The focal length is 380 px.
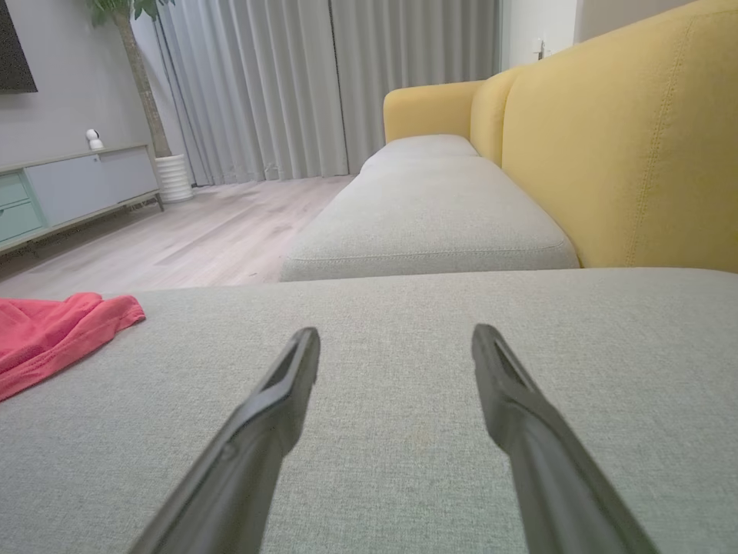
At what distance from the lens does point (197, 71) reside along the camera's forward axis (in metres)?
3.633

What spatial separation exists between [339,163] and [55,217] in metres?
2.351

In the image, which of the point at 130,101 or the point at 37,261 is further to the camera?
the point at 130,101

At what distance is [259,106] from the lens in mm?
3722

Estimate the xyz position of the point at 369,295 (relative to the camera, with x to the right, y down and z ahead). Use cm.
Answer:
(0.1, 2.1, 42.5)

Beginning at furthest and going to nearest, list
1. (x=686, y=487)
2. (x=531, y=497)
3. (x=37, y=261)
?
(x=37, y=261), (x=686, y=487), (x=531, y=497)

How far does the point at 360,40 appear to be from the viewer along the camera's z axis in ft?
11.186

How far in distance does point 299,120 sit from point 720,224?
3.704 meters

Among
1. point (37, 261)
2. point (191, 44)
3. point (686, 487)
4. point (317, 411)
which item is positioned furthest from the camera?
point (191, 44)

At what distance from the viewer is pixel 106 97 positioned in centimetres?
305.5

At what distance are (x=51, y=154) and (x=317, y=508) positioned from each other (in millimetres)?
3323

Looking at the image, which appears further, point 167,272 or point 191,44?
point 191,44

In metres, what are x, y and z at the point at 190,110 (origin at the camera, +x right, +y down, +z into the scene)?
(-1.686, -1.568, 3.777)

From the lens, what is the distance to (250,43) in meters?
3.506

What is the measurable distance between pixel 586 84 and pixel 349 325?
67.8 centimetres

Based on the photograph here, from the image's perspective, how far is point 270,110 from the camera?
3720mm

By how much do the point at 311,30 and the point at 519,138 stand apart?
2.914 meters

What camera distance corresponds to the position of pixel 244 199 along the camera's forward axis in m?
3.232

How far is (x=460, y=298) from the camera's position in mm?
393

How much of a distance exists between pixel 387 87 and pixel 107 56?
2221 mm

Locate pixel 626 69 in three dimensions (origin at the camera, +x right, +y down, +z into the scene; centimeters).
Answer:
(38.7, -31.2, 56.0)

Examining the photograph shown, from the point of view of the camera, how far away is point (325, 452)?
22.9cm

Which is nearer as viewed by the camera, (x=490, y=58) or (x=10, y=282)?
(x=10, y=282)
